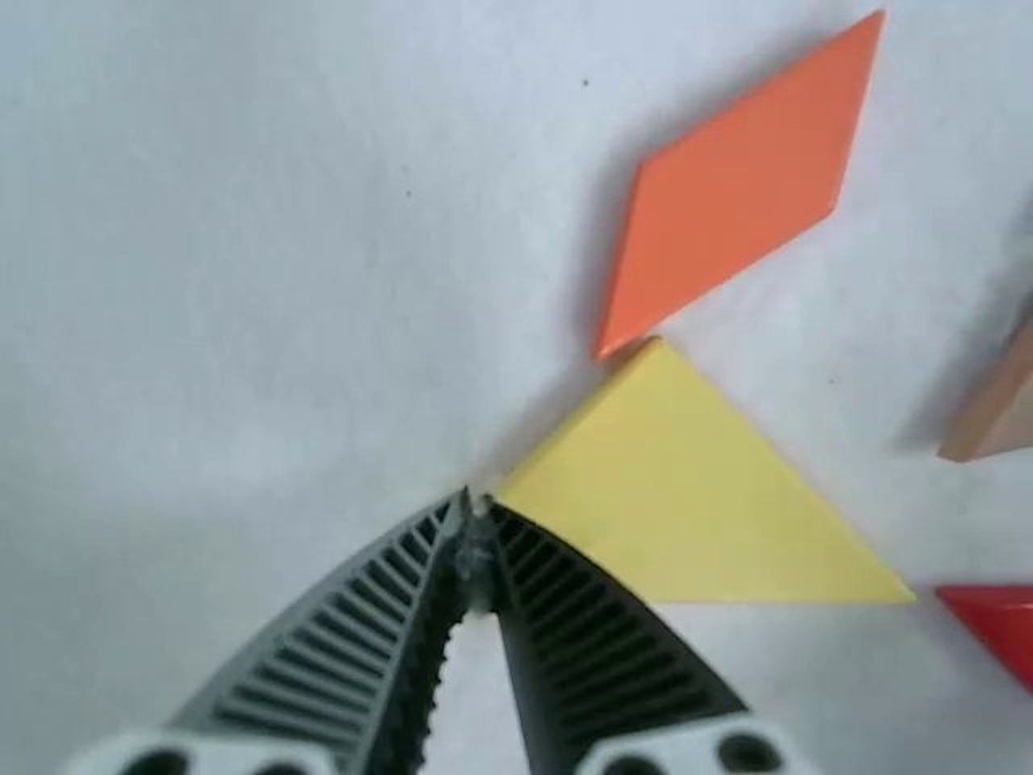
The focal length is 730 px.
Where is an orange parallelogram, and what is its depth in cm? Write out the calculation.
Pixel: (744, 180)
Endpoints: (699, 122), (780, 247)
Span in the image = √((780 − 699)² + (247 − 122)²) = 149 px
Real span ≈ 2.5 cm
Depth = focal length × real span ÷ span in the image = 730 × 2.5 ÷ 149 = 12.2 cm
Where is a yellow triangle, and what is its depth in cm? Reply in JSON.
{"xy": [688, 502], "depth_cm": 12.9}
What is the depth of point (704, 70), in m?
0.131
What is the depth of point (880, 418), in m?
0.137
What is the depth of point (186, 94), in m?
0.131
